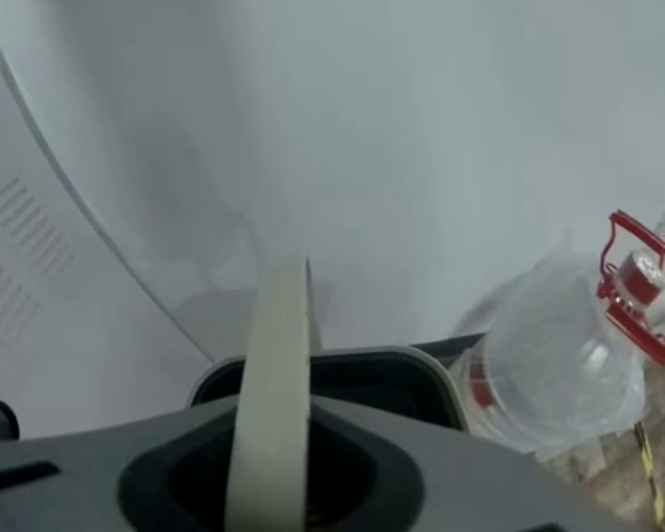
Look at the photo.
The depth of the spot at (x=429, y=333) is 56 centimeters.
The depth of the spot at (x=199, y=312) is 40 centimeters.
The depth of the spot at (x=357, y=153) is 24 centimeters.
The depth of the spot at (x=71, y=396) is 16 centimeters.
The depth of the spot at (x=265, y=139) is 22 centimeters.
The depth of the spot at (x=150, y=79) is 15 centimeters.
